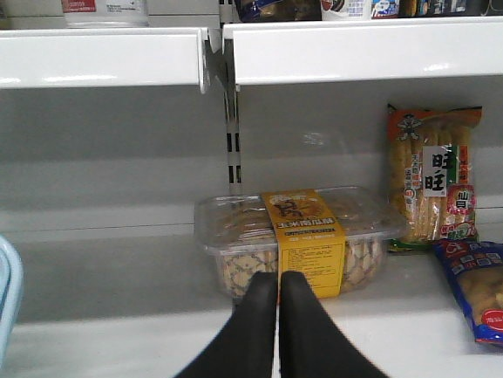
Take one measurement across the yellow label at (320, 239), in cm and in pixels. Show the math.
Physical size ~ 7.5 cm
Edge pixels: (278, 249), (344, 235)
Size in the image = sqrt((344 - 278)**2 + (249 - 235)**2) = 67 px
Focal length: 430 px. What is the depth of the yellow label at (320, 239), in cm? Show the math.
Distance = focal length * physical size / size in the image = 430 * 7.5 / 67 = 48.1 cm
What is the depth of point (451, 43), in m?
0.25
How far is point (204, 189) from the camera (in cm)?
65.3
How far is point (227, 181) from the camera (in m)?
0.65
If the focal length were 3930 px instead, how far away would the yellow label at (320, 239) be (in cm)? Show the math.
Distance = focal length * physical size / size in the image = 3930 * 7.5 / 67 = 439.9 cm
